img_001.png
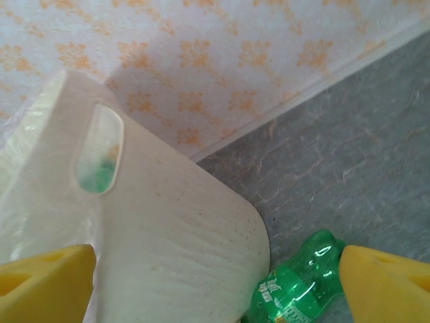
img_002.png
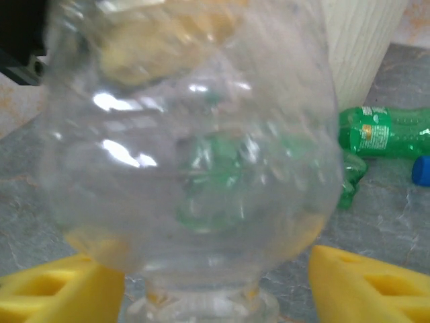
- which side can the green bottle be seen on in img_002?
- Right.
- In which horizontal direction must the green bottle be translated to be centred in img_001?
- Left.
